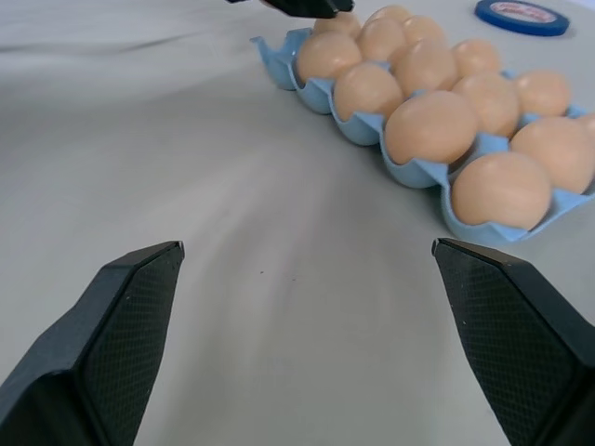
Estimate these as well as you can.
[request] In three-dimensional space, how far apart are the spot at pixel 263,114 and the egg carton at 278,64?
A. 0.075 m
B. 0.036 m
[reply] B. 0.036 m
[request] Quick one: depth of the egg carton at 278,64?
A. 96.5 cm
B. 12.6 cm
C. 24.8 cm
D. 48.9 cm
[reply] C. 24.8 cm
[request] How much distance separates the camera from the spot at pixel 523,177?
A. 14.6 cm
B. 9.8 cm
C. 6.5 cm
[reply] A. 14.6 cm
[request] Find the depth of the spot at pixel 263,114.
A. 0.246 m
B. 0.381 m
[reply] A. 0.246 m
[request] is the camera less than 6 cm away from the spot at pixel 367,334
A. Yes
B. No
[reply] B. No
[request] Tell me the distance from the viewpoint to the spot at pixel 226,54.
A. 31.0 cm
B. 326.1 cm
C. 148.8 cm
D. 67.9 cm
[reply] A. 31.0 cm
